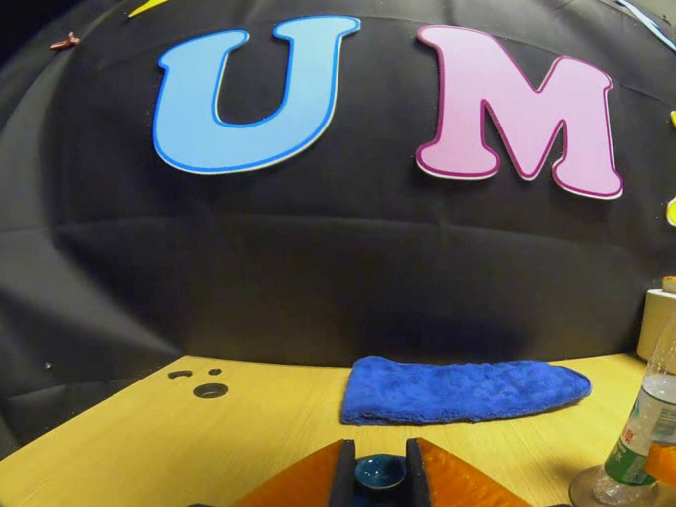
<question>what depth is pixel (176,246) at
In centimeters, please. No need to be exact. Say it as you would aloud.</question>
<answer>forty-five centimetres</answer>
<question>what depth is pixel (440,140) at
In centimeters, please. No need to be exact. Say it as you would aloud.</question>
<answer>thirty-eight centimetres</answer>
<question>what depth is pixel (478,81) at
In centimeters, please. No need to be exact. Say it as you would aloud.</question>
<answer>thirty-six centimetres</answer>
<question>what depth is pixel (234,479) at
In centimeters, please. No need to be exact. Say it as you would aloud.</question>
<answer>twenty-one centimetres</answer>
